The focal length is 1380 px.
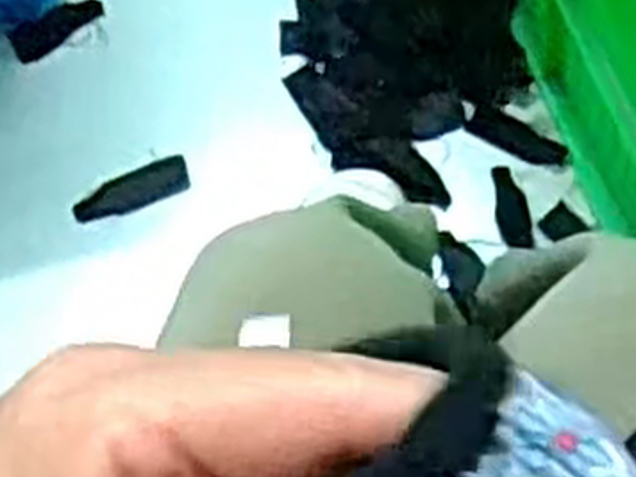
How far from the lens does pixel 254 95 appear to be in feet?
3.198

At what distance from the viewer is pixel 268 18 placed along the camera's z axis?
98.9 cm

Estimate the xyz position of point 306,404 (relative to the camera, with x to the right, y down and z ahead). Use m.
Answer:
(-0.002, 0.025, 0.206)

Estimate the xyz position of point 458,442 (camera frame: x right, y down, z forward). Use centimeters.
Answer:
(2.1, 3.0, 20.2)

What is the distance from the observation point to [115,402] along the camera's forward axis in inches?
8.07

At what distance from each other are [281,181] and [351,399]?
2.435ft

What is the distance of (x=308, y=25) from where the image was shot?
0.986 meters

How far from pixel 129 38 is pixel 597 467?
2.701ft

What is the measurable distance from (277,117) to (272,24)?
7.0 centimetres

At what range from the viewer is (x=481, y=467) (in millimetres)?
203

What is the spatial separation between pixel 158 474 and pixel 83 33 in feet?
2.685

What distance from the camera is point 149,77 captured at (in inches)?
38.74

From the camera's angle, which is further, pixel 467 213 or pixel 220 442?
pixel 467 213

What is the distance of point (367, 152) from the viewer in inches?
37.57

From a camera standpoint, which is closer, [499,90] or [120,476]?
[120,476]

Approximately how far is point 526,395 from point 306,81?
0.779 m

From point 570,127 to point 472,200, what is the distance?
83 mm

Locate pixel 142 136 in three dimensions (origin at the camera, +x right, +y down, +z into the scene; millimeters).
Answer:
(-120, -70, 971)

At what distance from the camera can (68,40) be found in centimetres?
99.0

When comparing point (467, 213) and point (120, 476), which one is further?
point (467, 213)

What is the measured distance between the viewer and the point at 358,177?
3.010ft
